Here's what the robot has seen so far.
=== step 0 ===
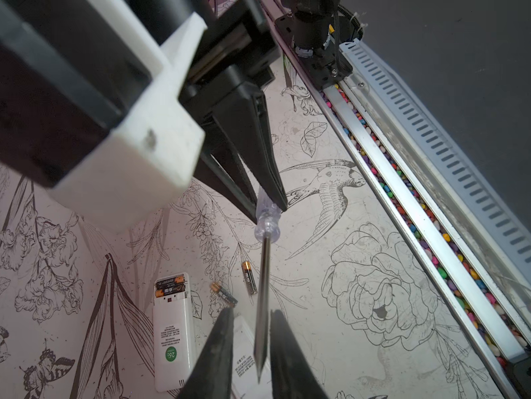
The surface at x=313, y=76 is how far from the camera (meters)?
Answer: 0.411
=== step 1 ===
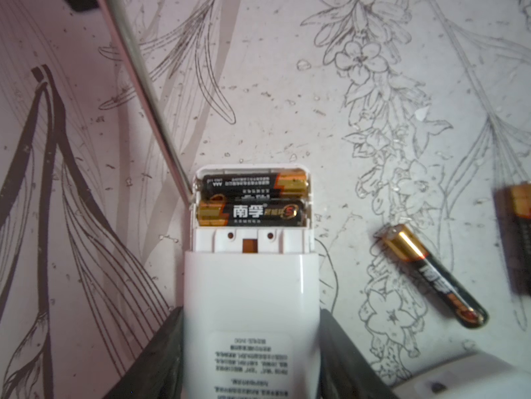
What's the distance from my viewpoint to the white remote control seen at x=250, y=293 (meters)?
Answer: 0.084
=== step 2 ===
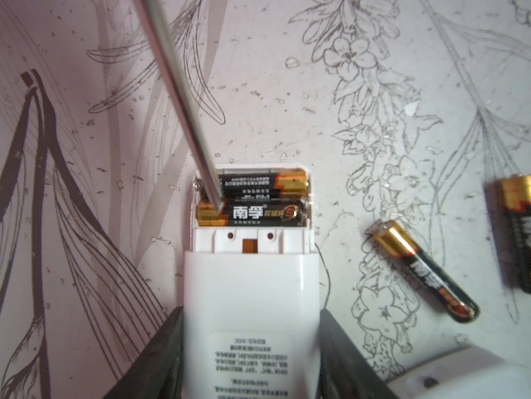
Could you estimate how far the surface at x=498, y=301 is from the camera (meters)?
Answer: 0.099
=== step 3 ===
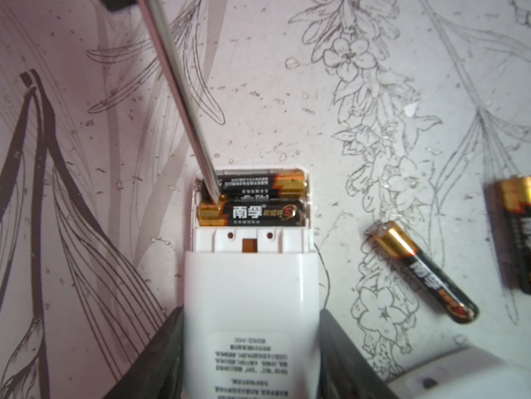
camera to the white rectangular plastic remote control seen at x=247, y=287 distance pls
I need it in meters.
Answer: 0.085
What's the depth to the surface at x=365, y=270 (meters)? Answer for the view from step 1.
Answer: 0.102
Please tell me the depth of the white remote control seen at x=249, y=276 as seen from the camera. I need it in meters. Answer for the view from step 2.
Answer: 0.085
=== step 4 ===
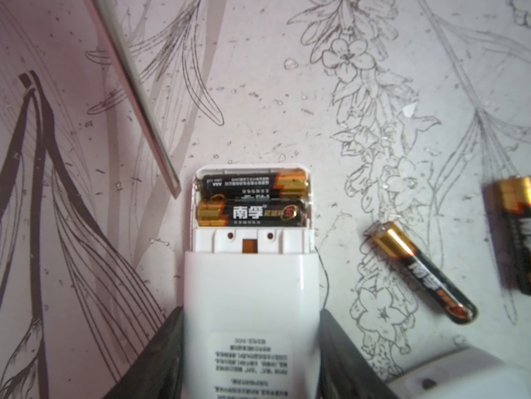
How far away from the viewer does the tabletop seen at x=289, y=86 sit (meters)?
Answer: 0.108
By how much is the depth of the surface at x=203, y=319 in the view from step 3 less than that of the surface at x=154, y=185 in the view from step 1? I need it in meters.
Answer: 0.023
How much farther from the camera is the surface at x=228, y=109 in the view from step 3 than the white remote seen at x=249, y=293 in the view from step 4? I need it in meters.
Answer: 0.023
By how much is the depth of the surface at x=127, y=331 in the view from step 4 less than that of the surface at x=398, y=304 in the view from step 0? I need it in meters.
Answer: 0.192
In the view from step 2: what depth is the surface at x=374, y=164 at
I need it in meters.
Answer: 0.104
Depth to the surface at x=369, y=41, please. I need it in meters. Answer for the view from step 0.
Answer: 0.428
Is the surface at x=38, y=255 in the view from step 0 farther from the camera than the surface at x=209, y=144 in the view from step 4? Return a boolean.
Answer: True
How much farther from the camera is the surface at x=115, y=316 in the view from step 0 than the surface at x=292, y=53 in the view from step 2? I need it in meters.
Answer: 0.219
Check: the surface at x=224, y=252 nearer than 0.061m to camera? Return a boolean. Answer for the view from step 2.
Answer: False
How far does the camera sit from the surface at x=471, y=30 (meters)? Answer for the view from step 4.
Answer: 0.107
